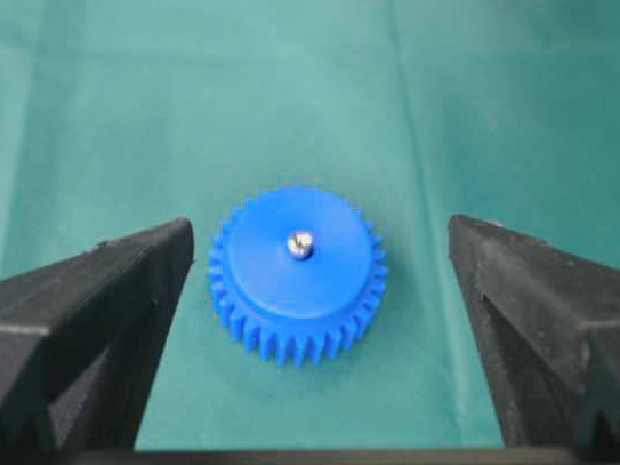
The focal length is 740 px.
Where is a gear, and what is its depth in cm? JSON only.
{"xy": [296, 274], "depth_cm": 36.6}
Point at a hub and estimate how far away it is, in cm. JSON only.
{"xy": [298, 246], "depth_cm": 36.9}
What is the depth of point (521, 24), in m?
0.525
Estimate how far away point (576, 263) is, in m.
0.120
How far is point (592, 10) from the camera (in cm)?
54.0
